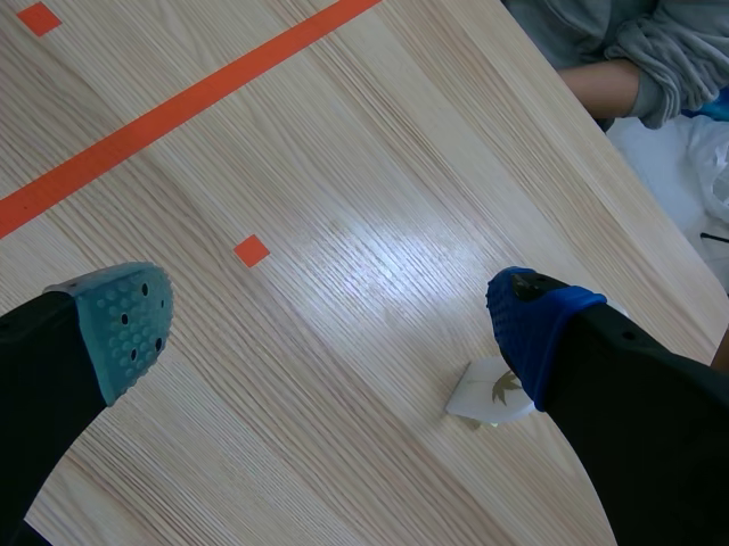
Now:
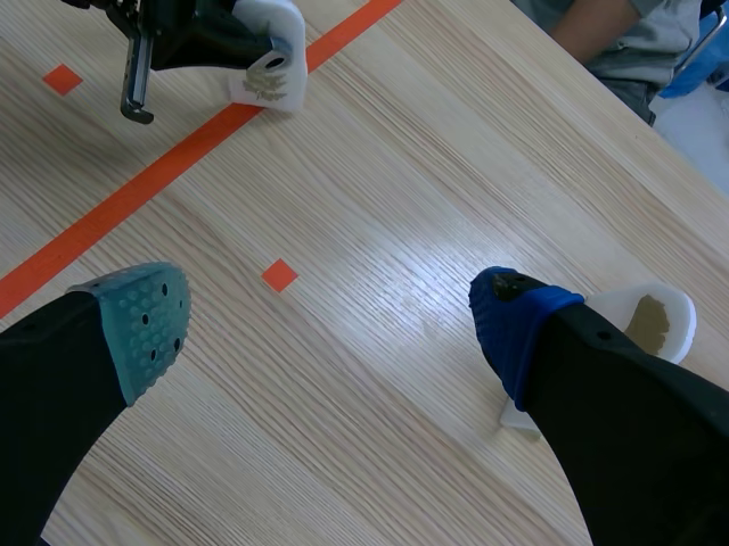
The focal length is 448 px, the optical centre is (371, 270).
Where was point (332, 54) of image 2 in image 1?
[325, 33]
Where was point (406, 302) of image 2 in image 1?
[371, 288]
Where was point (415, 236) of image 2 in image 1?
[386, 226]
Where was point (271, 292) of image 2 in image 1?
[242, 267]
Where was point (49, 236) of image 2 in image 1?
[15, 185]
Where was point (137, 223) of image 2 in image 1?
[110, 182]
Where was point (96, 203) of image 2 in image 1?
[68, 156]
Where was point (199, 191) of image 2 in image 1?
[178, 157]
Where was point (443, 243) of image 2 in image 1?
[413, 236]
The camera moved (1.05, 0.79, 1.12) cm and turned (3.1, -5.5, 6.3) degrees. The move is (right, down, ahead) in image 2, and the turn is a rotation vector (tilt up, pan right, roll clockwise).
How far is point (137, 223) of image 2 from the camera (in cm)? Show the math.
Same point in image 1: (110, 182)
Lens distortion: small
Corrected for the turn = (110, 182) rotated by (-3.1, 5.5, -6.3) degrees = (160, 236)
Parallax in x = 160 - 137 = 23 px
Pixels from centre = 160 - 371 = -211 px
Depth = (focal length · move right - pixels from centre · move ahead) / parallax = (448 · 1.05 - (-211) · 1.12) / 23 = (470.4 - (-236.32)) / 23 = 706.72 / 23 = 30.7 cm
